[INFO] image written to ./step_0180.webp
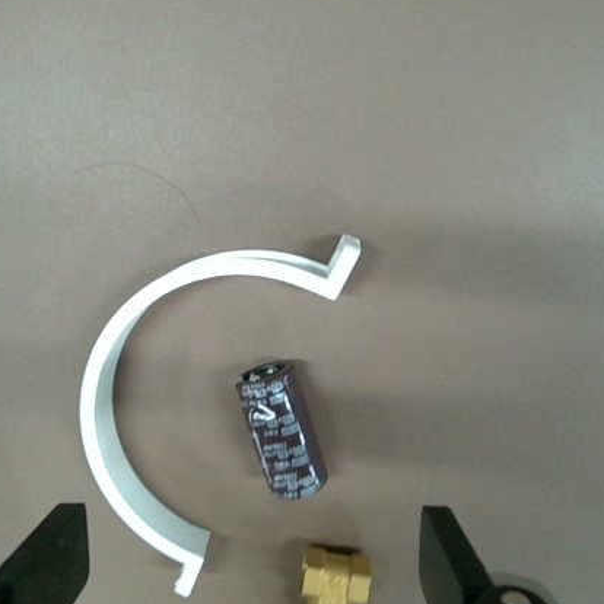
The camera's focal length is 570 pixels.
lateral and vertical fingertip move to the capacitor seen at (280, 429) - right by 6 mm and up by 4 mm
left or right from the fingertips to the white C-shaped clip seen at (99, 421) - left
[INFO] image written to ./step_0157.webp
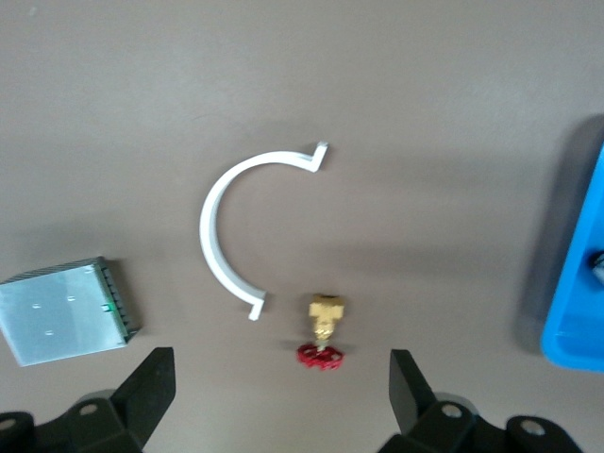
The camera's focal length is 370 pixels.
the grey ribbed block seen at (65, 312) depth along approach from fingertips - 220 mm
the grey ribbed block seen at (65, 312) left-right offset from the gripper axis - left by 247 mm
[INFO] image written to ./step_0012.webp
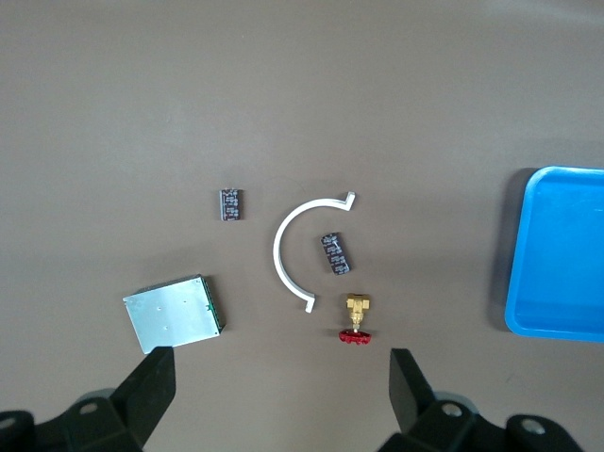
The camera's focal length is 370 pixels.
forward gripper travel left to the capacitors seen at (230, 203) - 396 mm
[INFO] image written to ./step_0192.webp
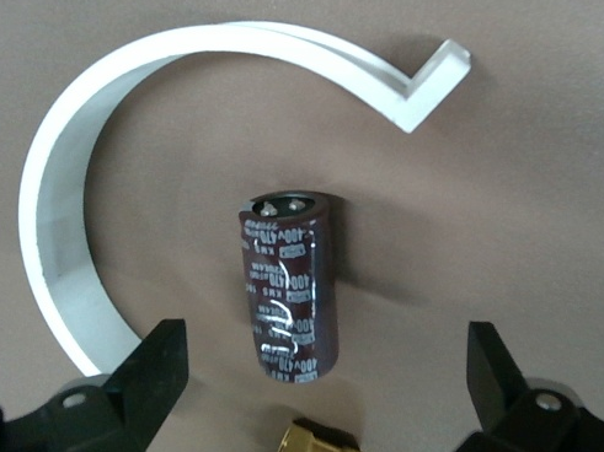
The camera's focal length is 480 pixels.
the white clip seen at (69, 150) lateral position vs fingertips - left by 88 mm
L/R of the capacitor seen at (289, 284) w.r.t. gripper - left
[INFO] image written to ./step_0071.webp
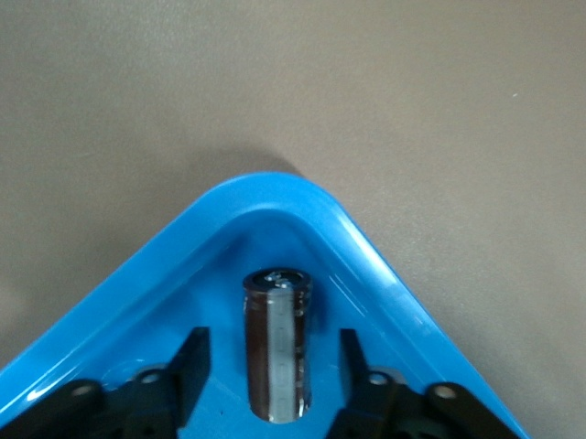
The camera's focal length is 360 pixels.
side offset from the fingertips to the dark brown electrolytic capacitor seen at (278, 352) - right by 4 mm
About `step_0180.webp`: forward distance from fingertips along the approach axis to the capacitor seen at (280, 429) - 99 mm
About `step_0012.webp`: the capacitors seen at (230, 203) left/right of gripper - left
